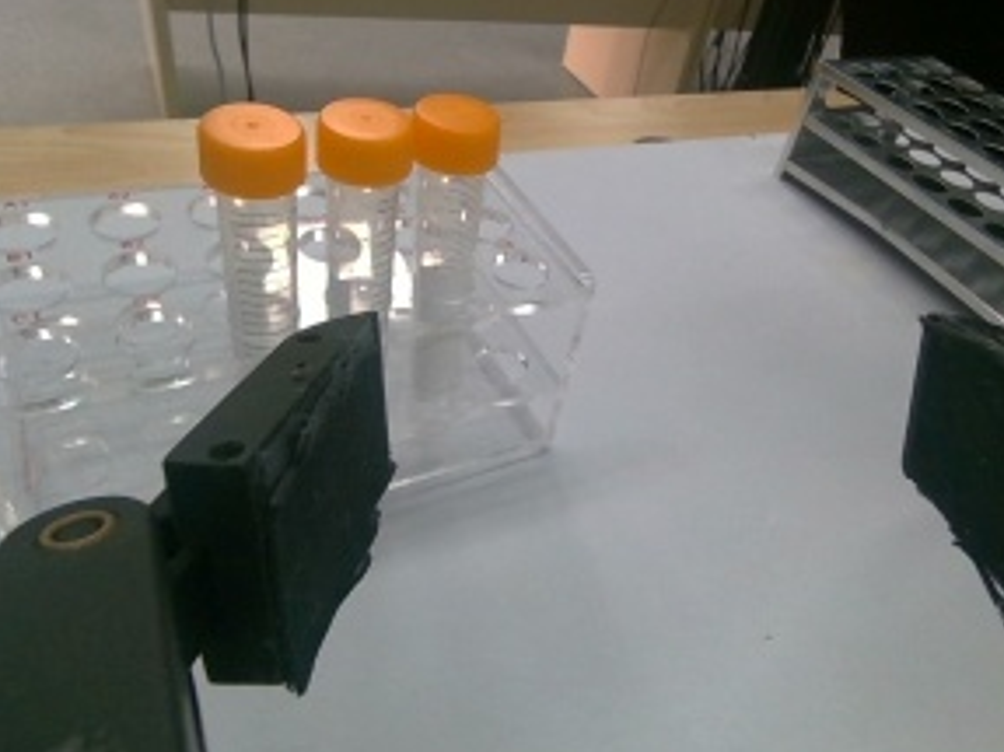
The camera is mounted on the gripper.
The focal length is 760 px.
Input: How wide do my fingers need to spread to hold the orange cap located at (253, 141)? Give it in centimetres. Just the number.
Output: 2.0
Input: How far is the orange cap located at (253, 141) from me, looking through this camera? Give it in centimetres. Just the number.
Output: 15.0
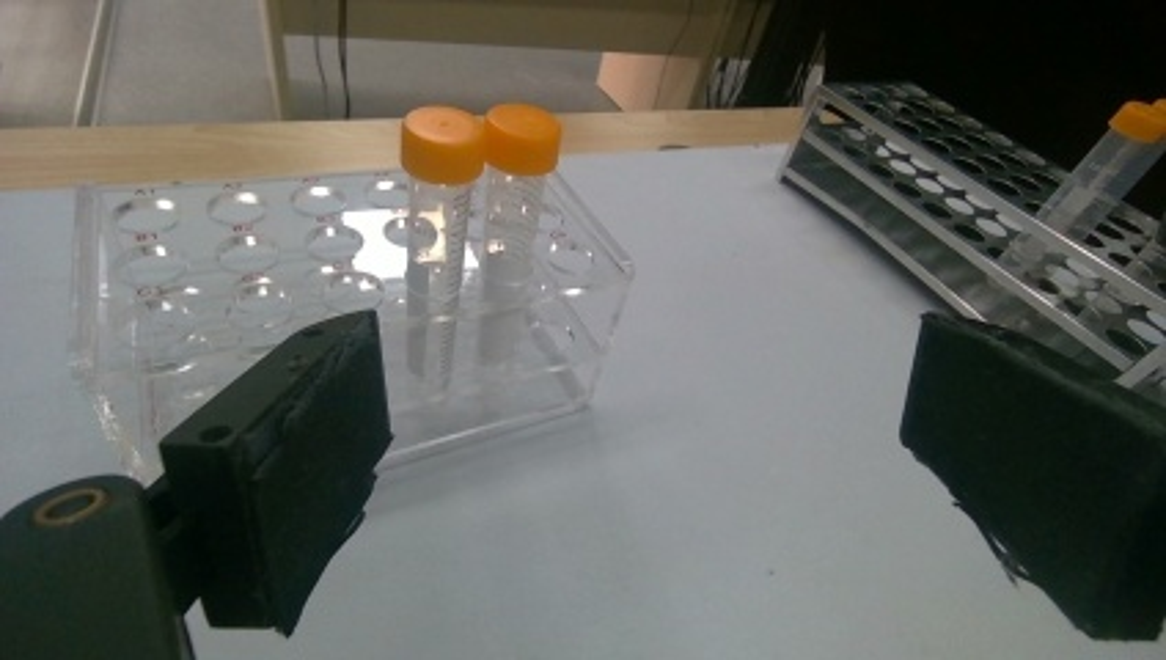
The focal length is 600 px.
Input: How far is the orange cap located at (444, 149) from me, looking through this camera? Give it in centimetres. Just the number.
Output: 14.2
